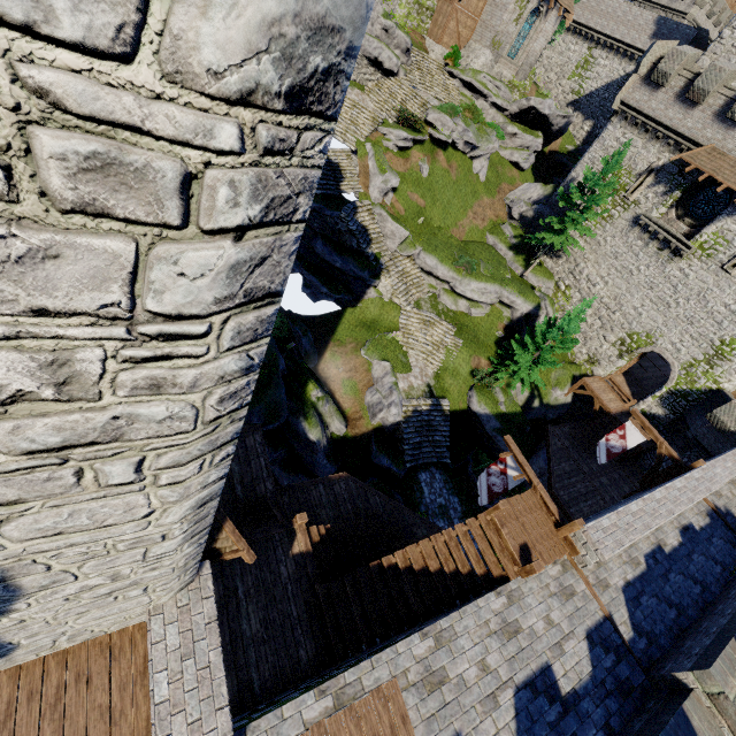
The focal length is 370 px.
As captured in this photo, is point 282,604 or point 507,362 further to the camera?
point 507,362

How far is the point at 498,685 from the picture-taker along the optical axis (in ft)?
26.7

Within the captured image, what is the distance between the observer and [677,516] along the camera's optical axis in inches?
579

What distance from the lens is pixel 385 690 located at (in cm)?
723

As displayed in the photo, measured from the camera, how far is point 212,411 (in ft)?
7.95

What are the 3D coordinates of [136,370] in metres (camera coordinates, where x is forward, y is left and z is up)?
(1.83, 1.15, -0.01)

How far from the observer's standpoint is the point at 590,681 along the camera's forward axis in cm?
899

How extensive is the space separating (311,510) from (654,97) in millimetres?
34471

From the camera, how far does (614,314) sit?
28156mm

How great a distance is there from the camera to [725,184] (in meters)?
22.0

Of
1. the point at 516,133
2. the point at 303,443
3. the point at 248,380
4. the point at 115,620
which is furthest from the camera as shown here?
the point at 516,133

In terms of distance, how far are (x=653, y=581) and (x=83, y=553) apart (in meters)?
15.6

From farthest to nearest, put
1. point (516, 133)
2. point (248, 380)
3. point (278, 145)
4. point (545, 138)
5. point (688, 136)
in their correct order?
point (545, 138) > point (516, 133) > point (688, 136) > point (248, 380) > point (278, 145)

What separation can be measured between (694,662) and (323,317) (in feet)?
75.0

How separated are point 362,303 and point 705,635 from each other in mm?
22653

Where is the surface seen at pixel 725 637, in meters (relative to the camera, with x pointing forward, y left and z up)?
(9.66, -9.38, -7.08)

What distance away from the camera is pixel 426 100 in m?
29.1

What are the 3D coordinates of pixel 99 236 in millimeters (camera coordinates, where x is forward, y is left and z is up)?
(1277, 932, 457)

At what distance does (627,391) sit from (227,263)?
3345 cm

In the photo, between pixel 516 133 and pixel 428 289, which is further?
pixel 516 133

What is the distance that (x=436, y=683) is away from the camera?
769cm

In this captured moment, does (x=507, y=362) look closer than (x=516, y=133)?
Yes

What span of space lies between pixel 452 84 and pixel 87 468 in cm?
4280
